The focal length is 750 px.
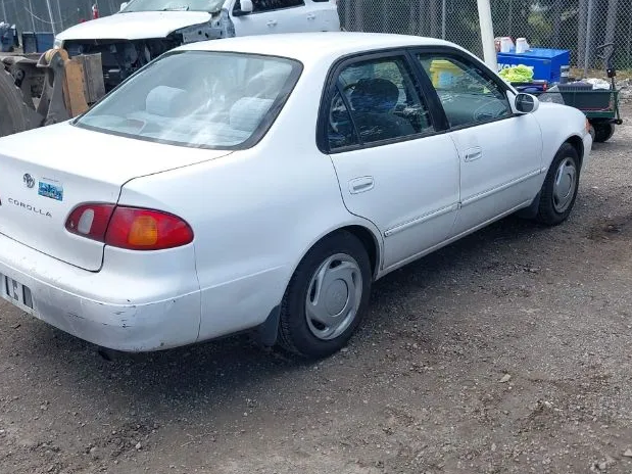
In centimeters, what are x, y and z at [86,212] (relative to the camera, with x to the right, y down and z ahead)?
(-98, -10, 318)

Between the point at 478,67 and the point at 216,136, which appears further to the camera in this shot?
the point at 478,67

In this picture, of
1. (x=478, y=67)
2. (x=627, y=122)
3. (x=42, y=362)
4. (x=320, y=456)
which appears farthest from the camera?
(x=627, y=122)

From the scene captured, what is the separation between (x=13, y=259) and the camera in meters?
3.49

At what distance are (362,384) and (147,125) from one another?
171cm

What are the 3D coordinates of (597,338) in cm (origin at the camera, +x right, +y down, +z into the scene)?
(153, 55, 415)

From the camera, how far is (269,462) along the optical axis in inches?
123

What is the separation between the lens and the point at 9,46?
18698 millimetres

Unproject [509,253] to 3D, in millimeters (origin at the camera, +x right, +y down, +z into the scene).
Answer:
(1386, 119, 5429)

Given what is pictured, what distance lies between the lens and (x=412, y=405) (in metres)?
3.53

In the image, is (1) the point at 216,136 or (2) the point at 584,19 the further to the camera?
(2) the point at 584,19

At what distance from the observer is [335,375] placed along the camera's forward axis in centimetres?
377

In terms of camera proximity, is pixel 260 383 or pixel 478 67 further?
pixel 478 67

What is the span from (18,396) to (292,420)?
1.33m

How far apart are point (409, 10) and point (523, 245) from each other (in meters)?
11.4

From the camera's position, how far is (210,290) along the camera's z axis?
3.18m

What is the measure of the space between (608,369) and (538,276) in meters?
1.27

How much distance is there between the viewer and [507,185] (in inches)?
199

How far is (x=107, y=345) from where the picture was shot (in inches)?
124

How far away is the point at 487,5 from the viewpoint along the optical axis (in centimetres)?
881

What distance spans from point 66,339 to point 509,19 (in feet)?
43.3

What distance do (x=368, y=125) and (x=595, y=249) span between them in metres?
2.38

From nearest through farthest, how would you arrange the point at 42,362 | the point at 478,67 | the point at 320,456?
the point at 320,456 → the point at 42,362 → the point at 478,67
